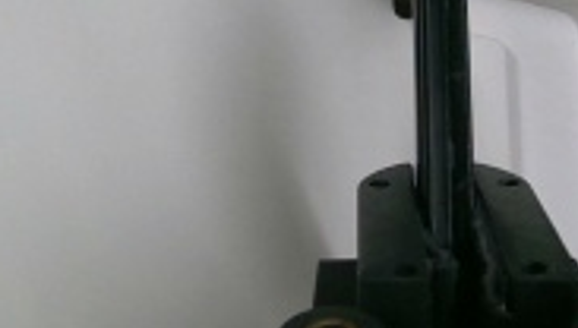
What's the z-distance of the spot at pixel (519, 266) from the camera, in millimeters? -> 77 mm.
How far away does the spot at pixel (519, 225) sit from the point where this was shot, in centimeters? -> 8.7 cm.
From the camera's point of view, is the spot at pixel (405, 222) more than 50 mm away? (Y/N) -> Y.
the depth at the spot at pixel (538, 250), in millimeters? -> 80 mm.
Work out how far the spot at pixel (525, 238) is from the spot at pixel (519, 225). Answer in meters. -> 0.004 m.
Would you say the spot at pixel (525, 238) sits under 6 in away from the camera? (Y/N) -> Y.
